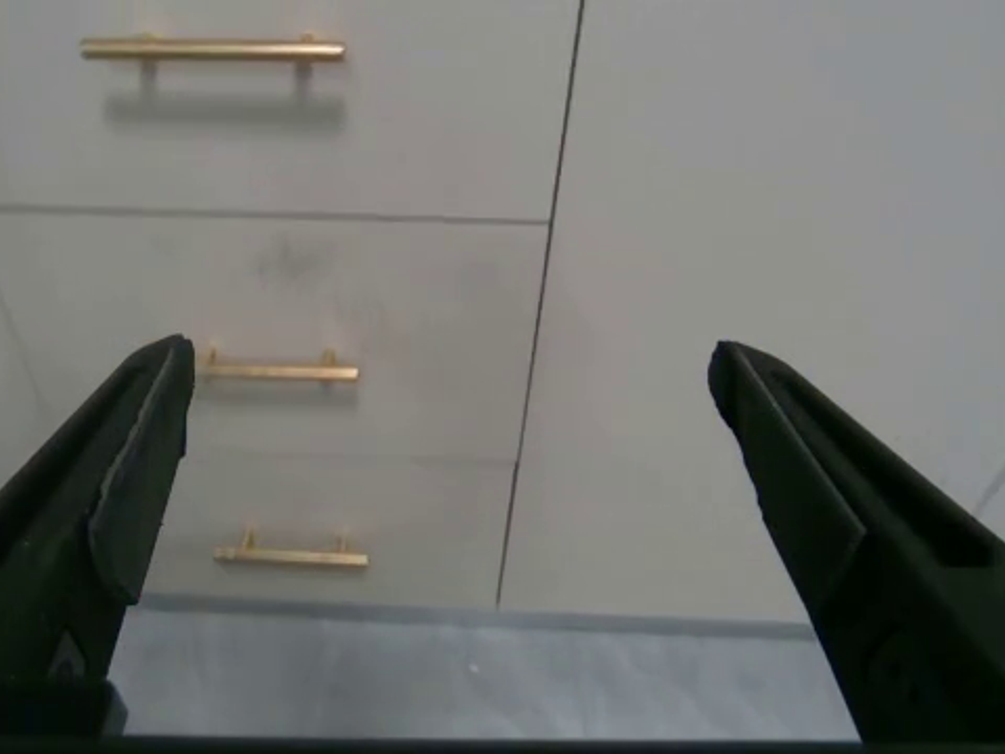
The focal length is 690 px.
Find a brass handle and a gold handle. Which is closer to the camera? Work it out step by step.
Brass handle: pixel (147, 49), depth ≈ 37.8 cm
Gold handle: pixel (333, 558), depth ≈ 70.1 cm
Depths: 37.8 < 70.1
Answer: brass handle
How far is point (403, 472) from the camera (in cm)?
63.0
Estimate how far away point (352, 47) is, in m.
0.40
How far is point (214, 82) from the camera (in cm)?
40.9
